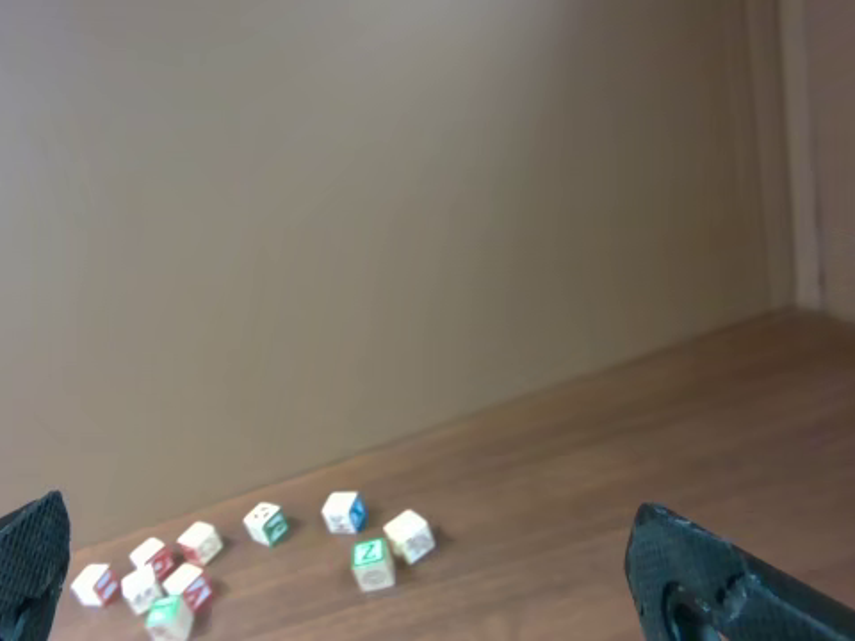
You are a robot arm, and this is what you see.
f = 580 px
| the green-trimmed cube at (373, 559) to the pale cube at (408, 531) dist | 4.2 centimeters |
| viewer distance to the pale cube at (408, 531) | 52.4 centimeters |
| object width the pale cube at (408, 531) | 4.1 centimeters |
